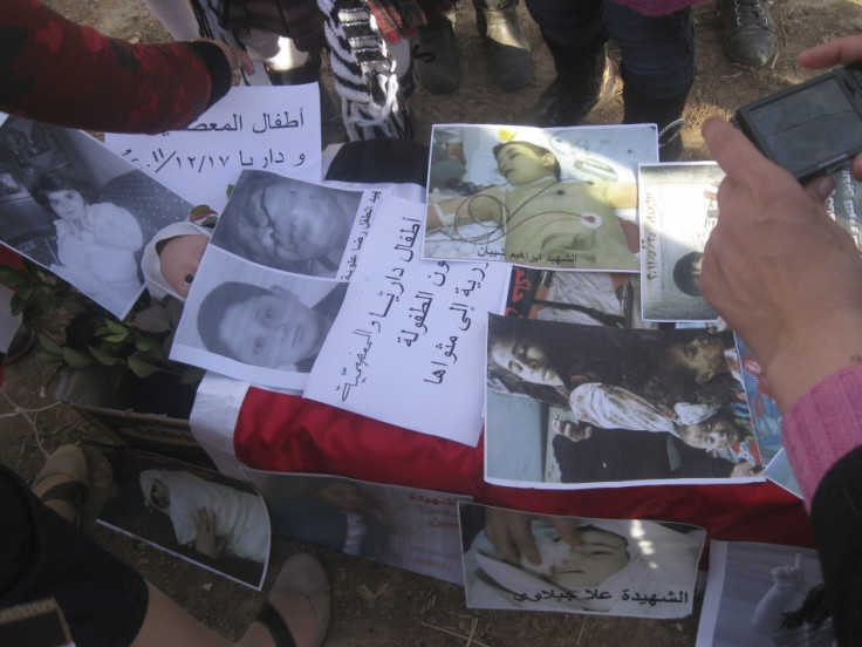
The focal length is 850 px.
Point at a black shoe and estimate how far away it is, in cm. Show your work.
Location: (572, 99)
Edge pixels: (521, 122), (616, 75)
Span in pixels = √((616 - 521)² + (122 - 75)²) = 106 px
Real span ≈ 17.9 cm
Depth = focal length · real span / span in pixels = 850 · 17.9 / 106 = 143.5 cm
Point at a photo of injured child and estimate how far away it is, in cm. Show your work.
Location: (581, 565)
Edge pixels: (464, 558), (696, 572)
Span in pixels = √((696 - 464)² + (572 - 558)²) = 232 px
Real span ≈ 27.6 cm
Depth = focal length · real span / span in pixels = 850 · 27.6 / 232 = 101.1 cm
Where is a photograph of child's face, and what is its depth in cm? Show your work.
Location: (296, 223)
Edge pixels: (237, 224), (351, 223)
Span in pixels = √((351 - 237)² + (224 - 223)²) = 114 px
Real span ≈ 13.7 cm
Depth = focal length · real span / span in pixels = 850 · 13.7 / 114 = 102.1 cm
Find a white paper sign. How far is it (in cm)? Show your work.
Location: (411, 333)
Edge pixels: (406, 427), (416, 204)
Span in pixels = √((416 - 406)² + (427 - 204)²) = 223 px
Real span ≈ 23.9 cm
Depth = focal length · real span / span in pixels = 850 · 23.9 / 223 = 91.1 cm
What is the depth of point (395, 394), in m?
0.885
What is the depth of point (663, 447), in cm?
81.4
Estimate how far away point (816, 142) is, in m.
0.710
